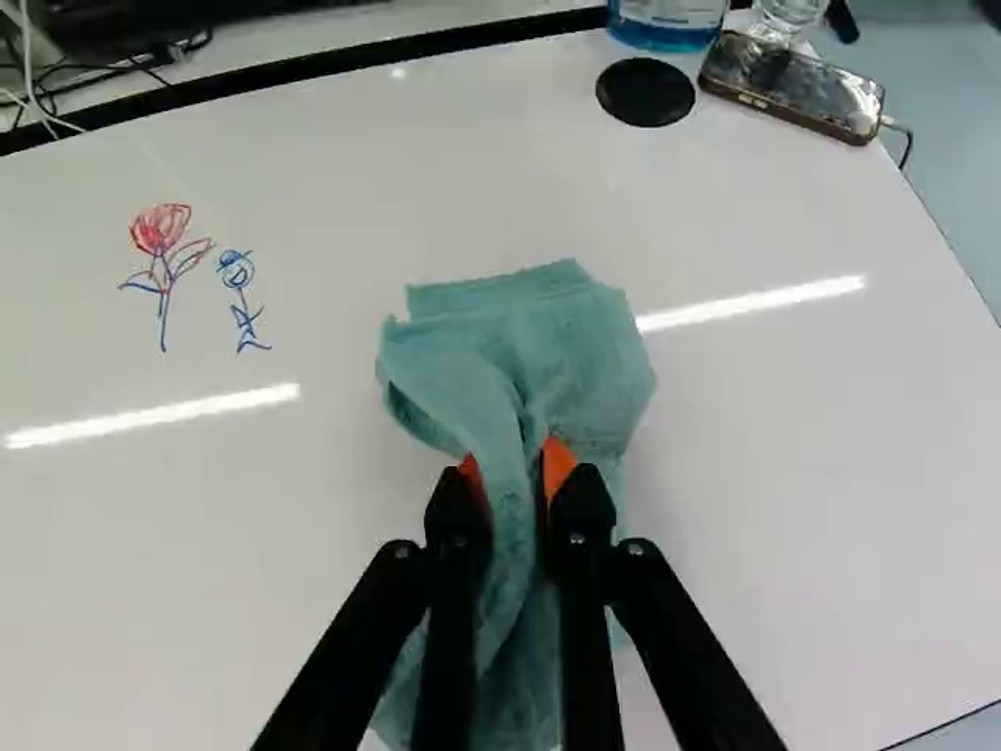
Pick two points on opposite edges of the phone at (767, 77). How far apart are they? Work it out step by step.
Real size ≈ 16.2 cm
Endpoints: (708, 55), (879, 118)
Size in pixels = √((879 − 708)² + (118 − 55)²) = 182 px
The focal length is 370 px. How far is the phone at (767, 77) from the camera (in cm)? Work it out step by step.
Depth = focal length × real size / size in pixels = 370 × 16.2 / 182 = 32.9 cm
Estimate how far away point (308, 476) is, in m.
0.24
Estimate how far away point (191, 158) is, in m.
0.33
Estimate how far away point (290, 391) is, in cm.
26.2
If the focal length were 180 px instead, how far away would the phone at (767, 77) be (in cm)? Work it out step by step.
Depth = focal length × real size / size in pixels = 180 × 16.2 / 182 = 16.0 cm
